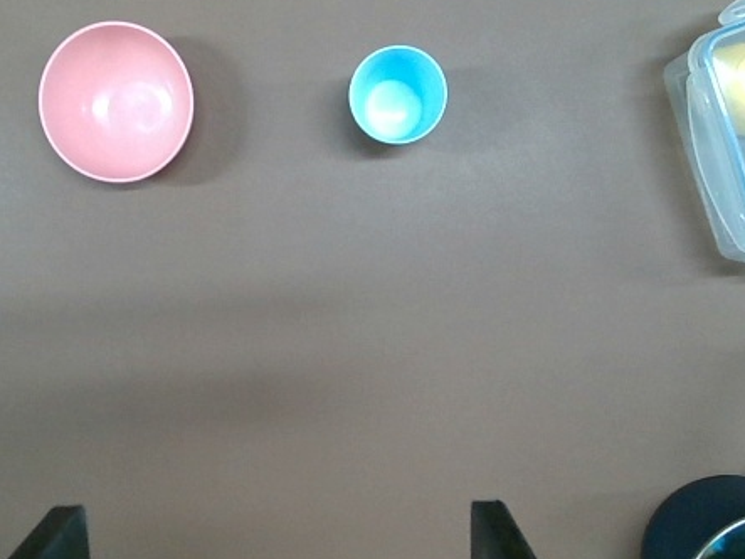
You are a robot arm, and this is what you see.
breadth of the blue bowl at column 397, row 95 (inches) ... 3.3
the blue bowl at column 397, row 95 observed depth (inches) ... 23.0
